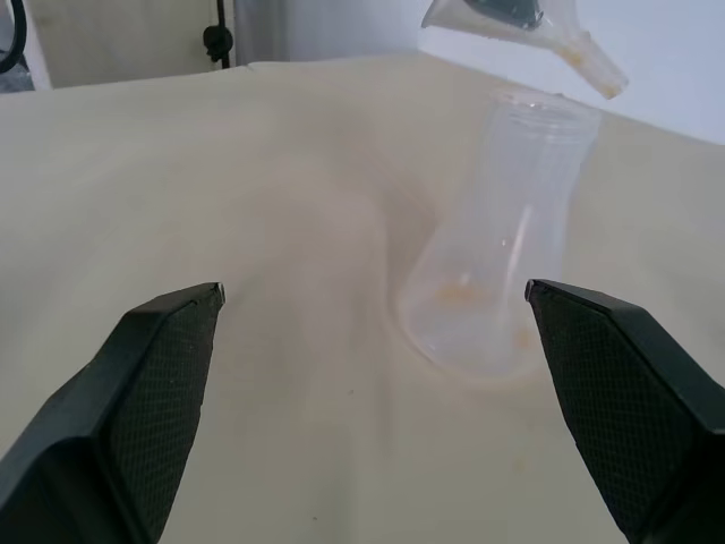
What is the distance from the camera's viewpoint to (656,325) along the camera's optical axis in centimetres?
7.1

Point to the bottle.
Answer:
(499, 243)

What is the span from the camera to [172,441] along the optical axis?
0.071 m

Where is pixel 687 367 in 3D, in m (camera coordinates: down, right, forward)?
(0.014, 0.047, 0.063)

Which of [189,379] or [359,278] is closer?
[189,379]

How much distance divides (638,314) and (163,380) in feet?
0.252

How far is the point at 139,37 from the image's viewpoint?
2.768ft

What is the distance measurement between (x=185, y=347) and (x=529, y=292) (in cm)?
7.5

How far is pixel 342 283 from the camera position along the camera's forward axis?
255mm

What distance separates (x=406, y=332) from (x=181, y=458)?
159mm

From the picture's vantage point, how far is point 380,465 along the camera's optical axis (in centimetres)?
16.6

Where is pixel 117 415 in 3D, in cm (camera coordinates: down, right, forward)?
(1.9, -3.1, 5.8)

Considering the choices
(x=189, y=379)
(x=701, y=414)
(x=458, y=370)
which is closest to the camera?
(x=701, y=414)

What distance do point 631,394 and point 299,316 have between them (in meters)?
0.180

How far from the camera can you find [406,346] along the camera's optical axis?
0.715 ft

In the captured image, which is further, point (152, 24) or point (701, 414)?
point (152, 24)

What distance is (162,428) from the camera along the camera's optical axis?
0.223ft

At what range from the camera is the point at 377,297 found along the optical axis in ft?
0.807
